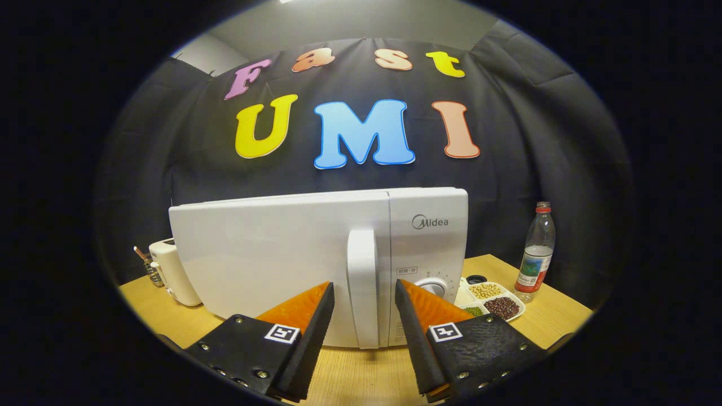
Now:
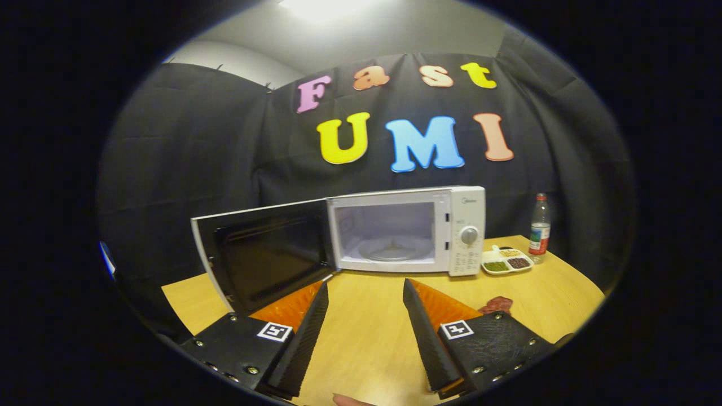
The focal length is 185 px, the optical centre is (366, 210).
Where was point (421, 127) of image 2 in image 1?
[360, 112]
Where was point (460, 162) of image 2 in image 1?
[409, 157]
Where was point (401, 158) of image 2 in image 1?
[328, 150]
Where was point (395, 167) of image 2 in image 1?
[319, 162]
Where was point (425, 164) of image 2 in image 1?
[361, 159]
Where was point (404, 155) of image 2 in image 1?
[333, 146]
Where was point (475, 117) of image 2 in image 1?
[434, 105]
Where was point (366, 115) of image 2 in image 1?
[294, 97]
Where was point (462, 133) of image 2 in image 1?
[414, 121]
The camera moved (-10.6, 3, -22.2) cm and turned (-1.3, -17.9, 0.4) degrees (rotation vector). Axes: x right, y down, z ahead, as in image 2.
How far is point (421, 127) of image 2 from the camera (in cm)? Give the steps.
In image 1: (360, 112)
Lens distortion: too large to triangulate
Depth ~ 77.6 cm
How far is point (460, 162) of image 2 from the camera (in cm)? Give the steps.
In image 1: (409, 157)
Lens distortion: too large to triangulate
Depth ~ 73.2 cm
